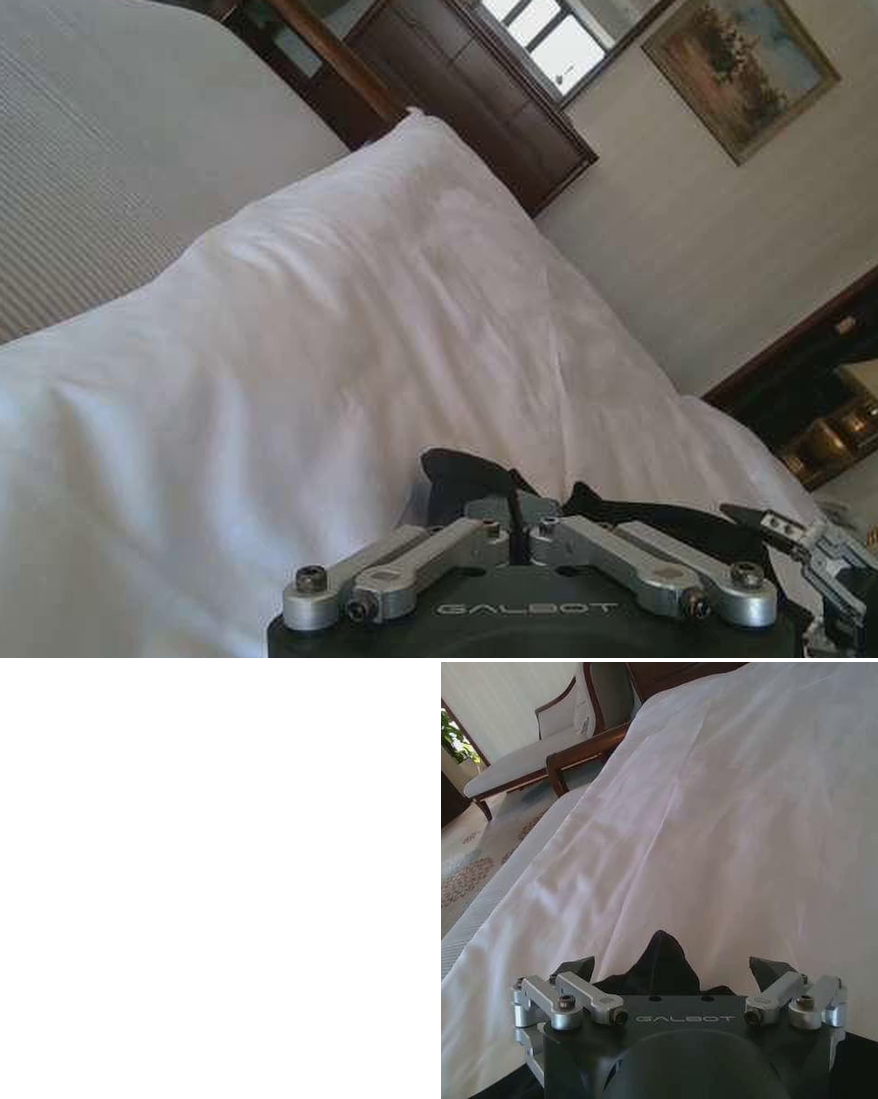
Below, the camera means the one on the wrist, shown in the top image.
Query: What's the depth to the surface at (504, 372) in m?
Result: Looks like 0.60 m.
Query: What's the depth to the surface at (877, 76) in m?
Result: Looks like 3.13 m.
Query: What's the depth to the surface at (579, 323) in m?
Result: Looks like 1.05 m.
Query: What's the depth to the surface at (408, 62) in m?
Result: Looks like 2.89 m.
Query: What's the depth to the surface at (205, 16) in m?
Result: Looks like 1.41 m.
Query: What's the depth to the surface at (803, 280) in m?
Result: Looks like 3.50 m.
